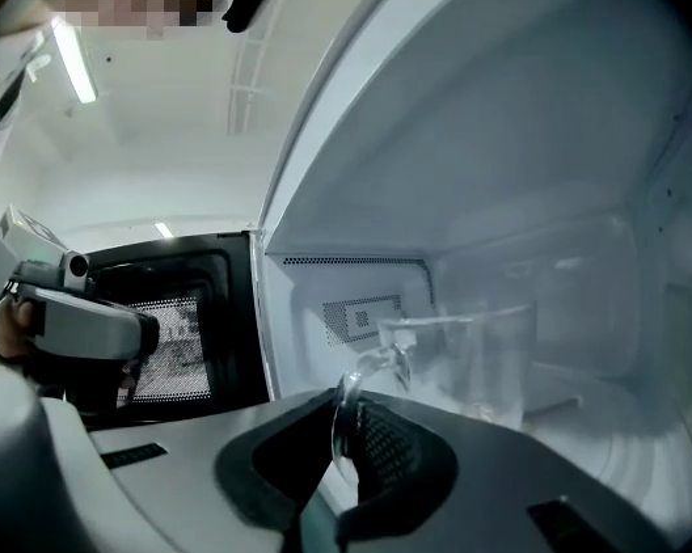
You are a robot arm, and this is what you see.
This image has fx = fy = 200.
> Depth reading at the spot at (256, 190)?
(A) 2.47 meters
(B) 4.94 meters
(A)
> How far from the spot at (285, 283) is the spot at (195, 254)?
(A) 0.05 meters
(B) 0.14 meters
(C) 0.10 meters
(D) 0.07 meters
(C)
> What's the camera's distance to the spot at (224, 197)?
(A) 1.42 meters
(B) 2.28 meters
(B)
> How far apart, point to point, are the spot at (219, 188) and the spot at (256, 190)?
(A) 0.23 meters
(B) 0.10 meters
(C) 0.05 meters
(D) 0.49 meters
(D)
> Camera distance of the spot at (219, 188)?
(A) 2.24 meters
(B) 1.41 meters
(A)
